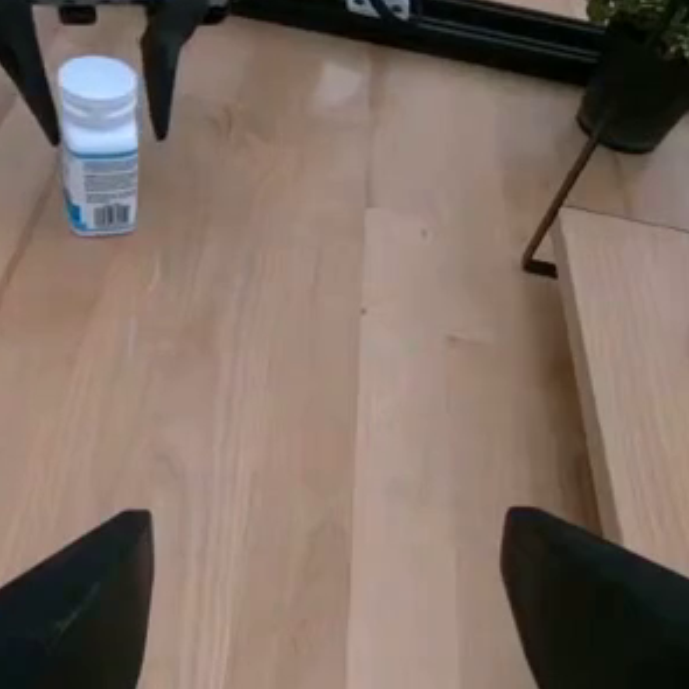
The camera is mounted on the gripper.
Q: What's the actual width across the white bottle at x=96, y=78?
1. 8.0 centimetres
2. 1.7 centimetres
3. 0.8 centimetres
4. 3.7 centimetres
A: 4
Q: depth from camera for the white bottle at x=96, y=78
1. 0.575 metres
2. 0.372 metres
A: 2
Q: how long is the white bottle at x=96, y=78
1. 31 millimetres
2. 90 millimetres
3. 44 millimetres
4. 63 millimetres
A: 2
